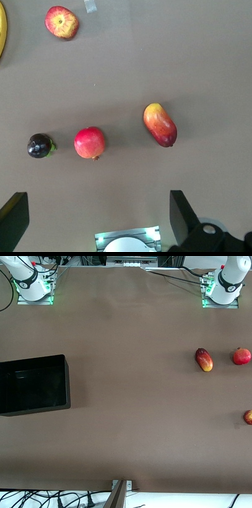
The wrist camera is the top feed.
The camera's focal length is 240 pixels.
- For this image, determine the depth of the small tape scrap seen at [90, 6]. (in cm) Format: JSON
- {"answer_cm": 57.3}
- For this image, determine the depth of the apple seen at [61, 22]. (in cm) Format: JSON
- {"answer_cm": 52.5}
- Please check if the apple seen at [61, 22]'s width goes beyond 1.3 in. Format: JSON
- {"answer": true}
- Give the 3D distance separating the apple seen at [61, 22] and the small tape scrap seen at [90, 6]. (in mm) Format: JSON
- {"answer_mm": 94}
